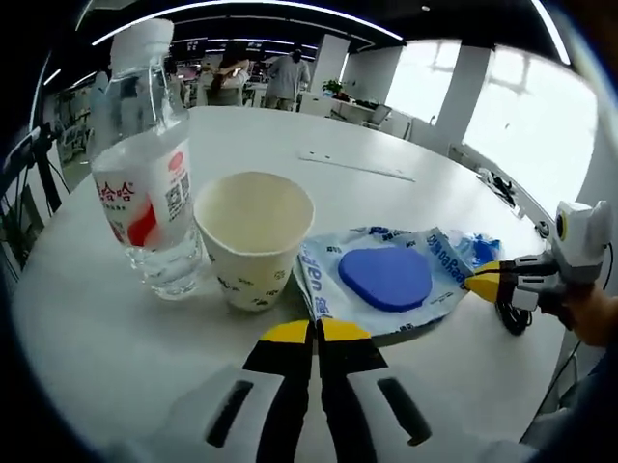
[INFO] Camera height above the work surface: 14.4 centimeters.
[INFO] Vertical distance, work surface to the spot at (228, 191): 7.3 centimeters.
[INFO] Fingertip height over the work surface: 2.7 centimeters.
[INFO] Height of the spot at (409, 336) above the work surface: 0.0 centimeters.
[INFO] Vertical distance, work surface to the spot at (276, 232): 4.8 centimeters.
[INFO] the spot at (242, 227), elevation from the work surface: 4.7 centimeters.
